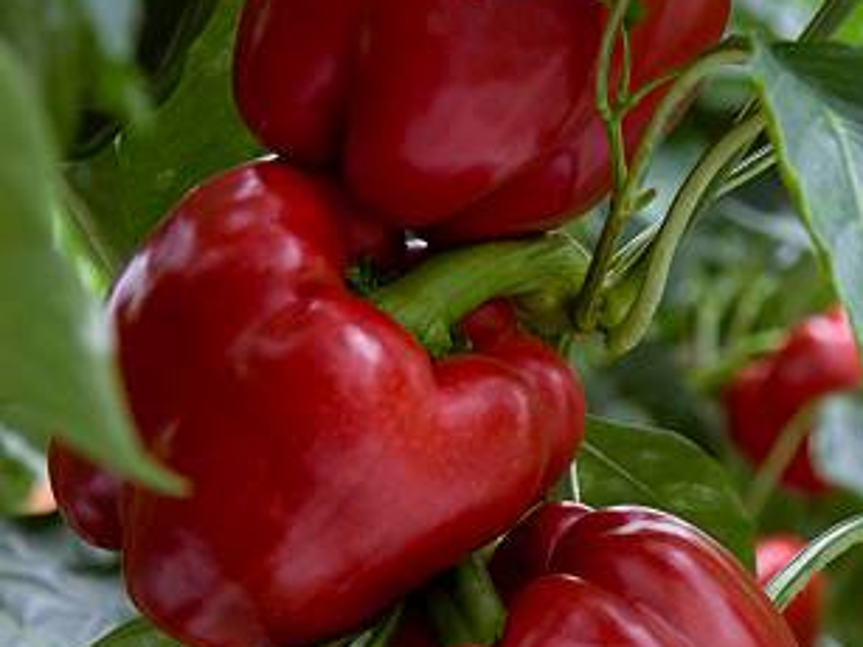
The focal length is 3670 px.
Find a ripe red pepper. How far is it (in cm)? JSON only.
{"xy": [305, 423], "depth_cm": 62.0}
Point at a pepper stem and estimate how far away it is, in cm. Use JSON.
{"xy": [487, 282], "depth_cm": 66.1}
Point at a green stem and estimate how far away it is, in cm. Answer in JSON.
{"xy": [754, 119], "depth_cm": 66.9}
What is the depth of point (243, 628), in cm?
64.4
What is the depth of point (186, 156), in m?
0.767
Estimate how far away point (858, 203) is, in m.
0.598
